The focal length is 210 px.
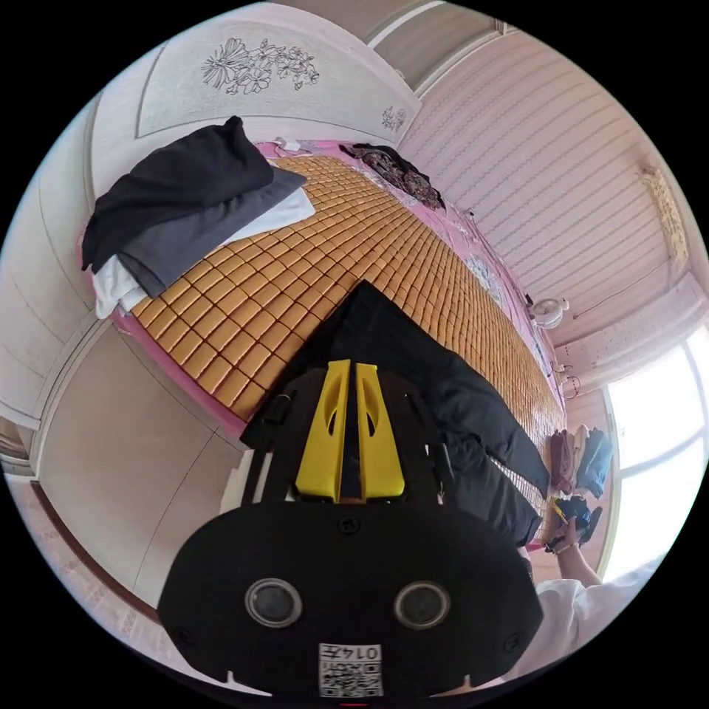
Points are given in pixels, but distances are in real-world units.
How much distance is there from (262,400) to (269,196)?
33.5cm

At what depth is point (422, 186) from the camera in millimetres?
818

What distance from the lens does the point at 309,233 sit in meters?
0.350

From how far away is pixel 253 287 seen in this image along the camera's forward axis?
0.259 meters

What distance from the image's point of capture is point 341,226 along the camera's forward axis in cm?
41.1

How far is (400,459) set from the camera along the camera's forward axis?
6.9 centimetres

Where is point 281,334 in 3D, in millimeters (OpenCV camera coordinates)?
(-98, -34, 257)

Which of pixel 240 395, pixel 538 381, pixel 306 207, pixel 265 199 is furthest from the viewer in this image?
pixel 538 381

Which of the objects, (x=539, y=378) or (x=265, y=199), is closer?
(x=265, y=199)

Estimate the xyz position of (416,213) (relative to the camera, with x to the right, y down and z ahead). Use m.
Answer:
(0.247, -0.609, 0.714)

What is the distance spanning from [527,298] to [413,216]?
1.432m

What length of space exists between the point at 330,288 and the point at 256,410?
0.219 m

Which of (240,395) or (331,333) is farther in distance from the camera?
(331,333)

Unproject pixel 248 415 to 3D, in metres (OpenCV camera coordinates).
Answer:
(-0.121, 0.060, 0.208)

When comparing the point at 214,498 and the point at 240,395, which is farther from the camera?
the point at 214,498

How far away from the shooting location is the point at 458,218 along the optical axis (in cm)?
115.3

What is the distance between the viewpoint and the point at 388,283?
1.334ft

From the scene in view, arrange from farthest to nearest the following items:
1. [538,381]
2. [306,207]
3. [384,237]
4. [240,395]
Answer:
[538,381], [384,237], [306,207], [240,395]

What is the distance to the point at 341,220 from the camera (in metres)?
0.423

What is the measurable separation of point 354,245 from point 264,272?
0.217 metres

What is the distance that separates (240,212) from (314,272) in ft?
0.520

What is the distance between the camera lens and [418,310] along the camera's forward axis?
424mm

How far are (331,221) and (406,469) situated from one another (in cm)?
48.8
